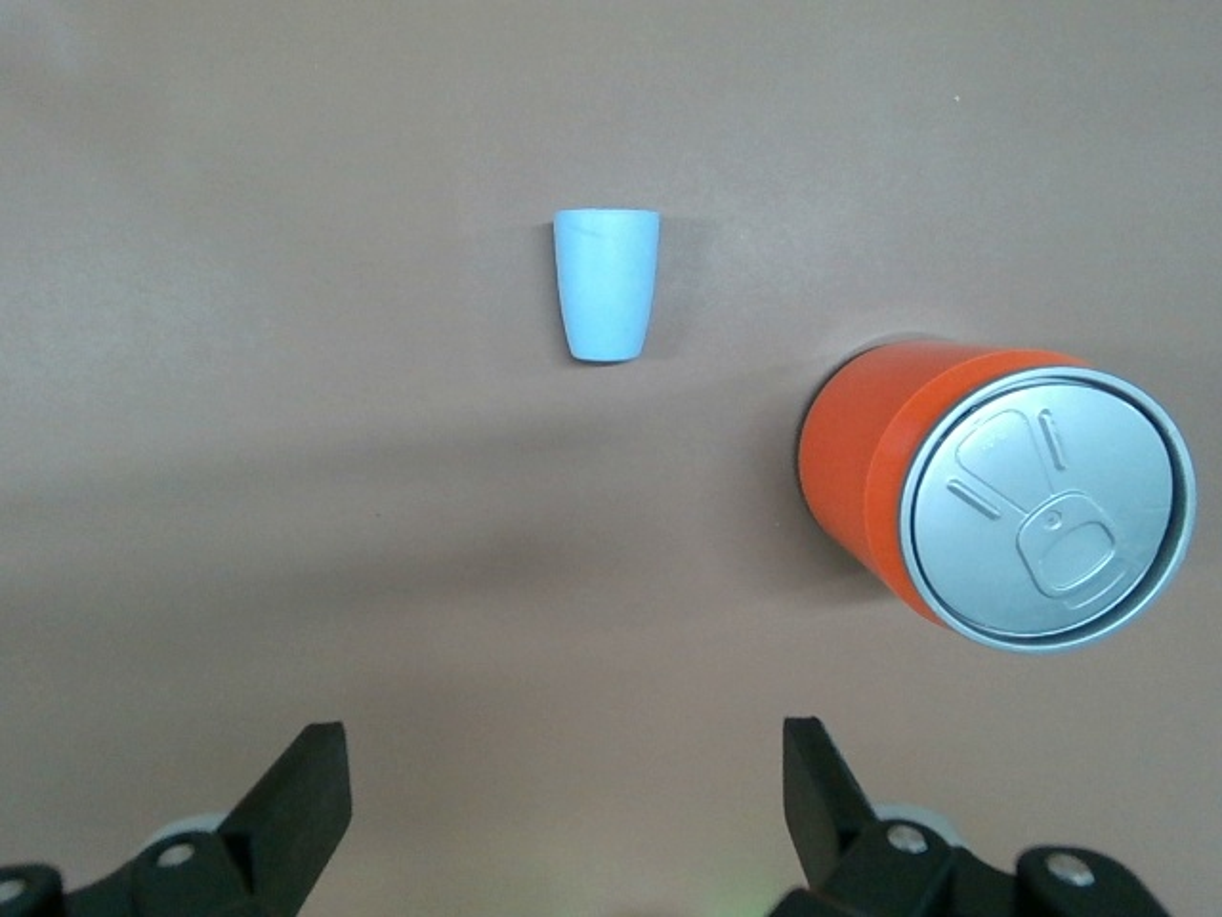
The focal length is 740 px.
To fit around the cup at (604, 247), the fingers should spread 0.069 meters.
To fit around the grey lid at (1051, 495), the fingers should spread 0.165 meters.
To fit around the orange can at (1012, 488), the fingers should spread 0.164 meters.
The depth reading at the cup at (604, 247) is 0.512 meters.
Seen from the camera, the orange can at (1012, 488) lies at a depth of 0.413 meters.
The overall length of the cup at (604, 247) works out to 0.110 meters.
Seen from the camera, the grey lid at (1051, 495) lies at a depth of 0.414 meters.
